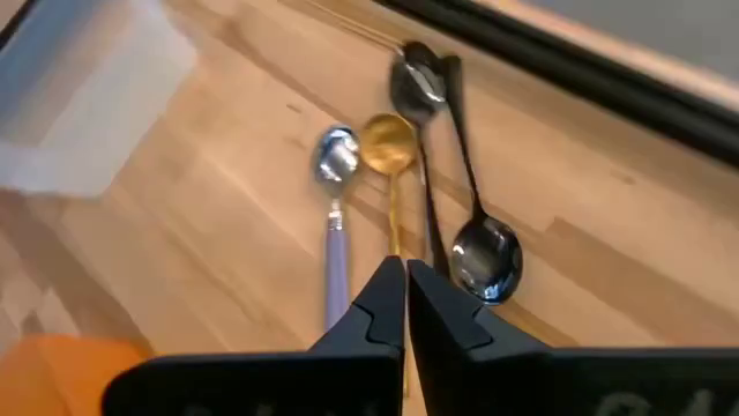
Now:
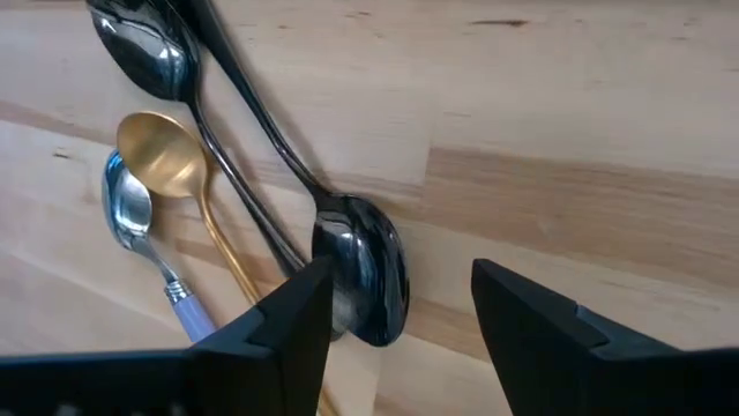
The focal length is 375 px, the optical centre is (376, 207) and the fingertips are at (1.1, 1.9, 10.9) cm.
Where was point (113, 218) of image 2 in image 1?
[318, 164]
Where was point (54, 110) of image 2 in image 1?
[309, 84]
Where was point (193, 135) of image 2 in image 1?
[415, 143]
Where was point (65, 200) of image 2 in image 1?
[273, 135]
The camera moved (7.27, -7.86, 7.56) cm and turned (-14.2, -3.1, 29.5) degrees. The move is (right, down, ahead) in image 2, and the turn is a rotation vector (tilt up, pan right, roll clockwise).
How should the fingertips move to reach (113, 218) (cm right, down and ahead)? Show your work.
Match in image 1: (318, 164)
Lens distortion: small
Corrected for the turn = (318, 164) rotated by (14.2, 3.1, -29.5) degrees = (297, 102)
Parallax in x = 297 - 113 = 184 px
Pixels from centre = 297 - 376 = -79 px
Depth = (focal length × move right - pixels from centre × move ahead) / parallax = (375 × 7.27 - (-79) × 7.56) / 184 = (2726.25 - (-597.24)) / 184 = 3323.49 / 184 = 18.1 cm
Right of the camera ≈ -12.9 cm
Down from the camera ≈ 0.6 cm
From the fingertips = (right, down, depth) - fingertips = (-12.9, 0.6, 18.1) - (1.1, 1.9, 10.9) = (-14.0, -1.3, 7.2) cm
Would closing now pinch that exact spot? no
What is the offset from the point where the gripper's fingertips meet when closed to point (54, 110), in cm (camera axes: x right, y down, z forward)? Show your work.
Match in image 1: (309, 84)
Lens distortion: small
Corrected for the turn = (309, 84) rotated by (14.2, 3.1, -29.5) degrees = (242, 28)
Parallax in x = 242 - 54 = 188 px
Pixels from centre = 242 - 376 = -134 px
Depth = (focal length × move right - pixels from centre × move ahead) / parallax = (375 × 7.27 - (-134) × 7.56) / 188 = (2726.25 - (-1013.04)) / 188 = 3739.29 / 188 = 19.9 cm
Right of the camera ≈ -17.3 cm
Down from the camera ≈ -5.2 cm
From the fingertips = (right, down, depth) - fingertips = (-17.3, -5.2, 19.9) - (1.1, 1.9, 10.9) = (-18.4, -7.1, 9.0) cm
Would closing now pinch that exact spot? no
